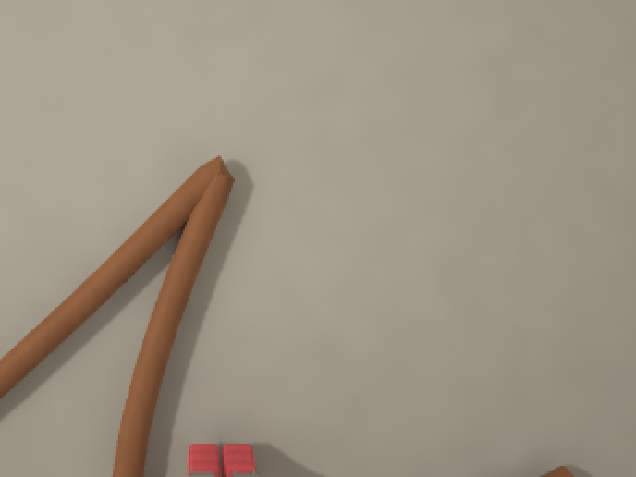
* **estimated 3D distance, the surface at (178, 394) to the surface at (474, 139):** 92 millimeters
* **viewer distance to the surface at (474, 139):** 147 millimeters
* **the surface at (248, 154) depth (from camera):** 140 millimeters
